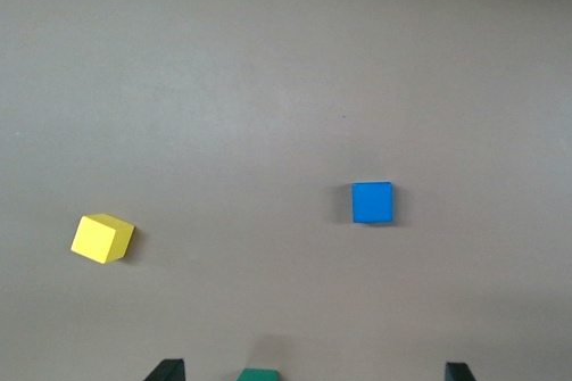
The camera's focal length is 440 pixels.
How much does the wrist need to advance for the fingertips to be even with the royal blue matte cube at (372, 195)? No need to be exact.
15 in
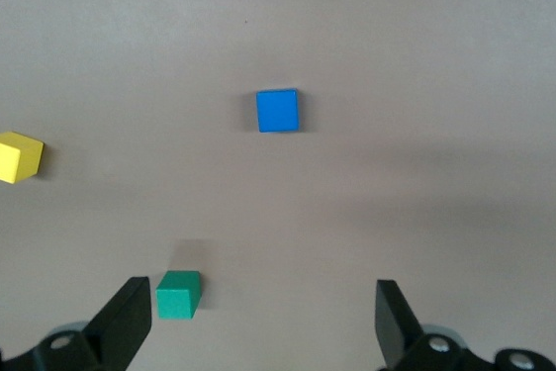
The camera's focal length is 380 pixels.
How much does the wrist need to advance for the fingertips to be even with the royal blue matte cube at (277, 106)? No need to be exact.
13 in
